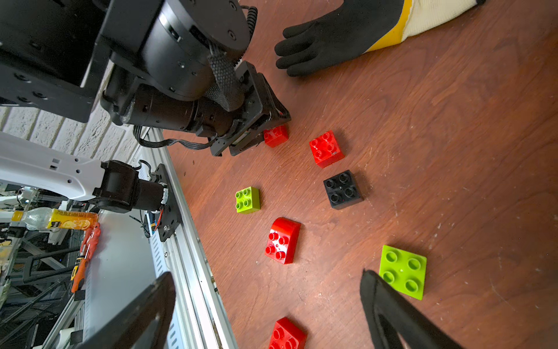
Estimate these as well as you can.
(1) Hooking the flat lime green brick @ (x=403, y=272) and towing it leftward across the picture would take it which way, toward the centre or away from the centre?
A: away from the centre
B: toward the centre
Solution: B: toward the centre
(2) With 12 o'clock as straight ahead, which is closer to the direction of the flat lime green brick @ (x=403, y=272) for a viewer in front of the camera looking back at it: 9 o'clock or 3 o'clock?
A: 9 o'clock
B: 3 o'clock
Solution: A: 9 o'clock
